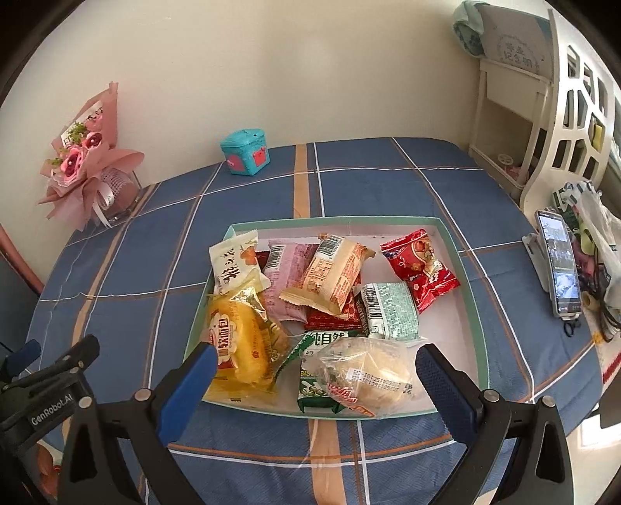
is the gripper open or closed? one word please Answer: open
Which would the camera see as farther away: the shallow green-rimmed tray at pixel (x=460, y=273) or the teal box at pixel (x=245, y=152)? Reply in plain English. Answer: Between the shallow green-rimmed tray at pixel (x=460, y=273) and the teal box at pixel (x=245, y=152), the greater distance from the camera belongs to the teal box.
depth of the yellow bread pack at pixel (x=239, y=346)
Reply in plain English. Answer: In this image, the depth of the yellow bread pack at pixel (x=239, y=346) is roughly 17.1 cm.
What's the straight distance from the spot at pixel (x=286, y=208) over to the yellow bread pack at pixel (x=239, y=346)? Reply in plain English. Answer: As the crow flies, the spot at pixel (x=286, y=208) to the yellow bread pack at pixel (x=239, y=346) is 25.7 cm.
Let me know whether the spot at pixel (x=238, y=467) is farther from the camera than 6.7 cm. Answer: yes
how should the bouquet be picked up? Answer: gently, by the wrapped base, without squeezing the flowers
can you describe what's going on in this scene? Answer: a shallow tray full of wrapped snacks sits on a table with a blue plaid cloth. there's a pink-wrapped bouquet and a small teal container towards the back, and a phone with its screen on at the right. black gripper arms with blue on them reach in from the bottom of the view.
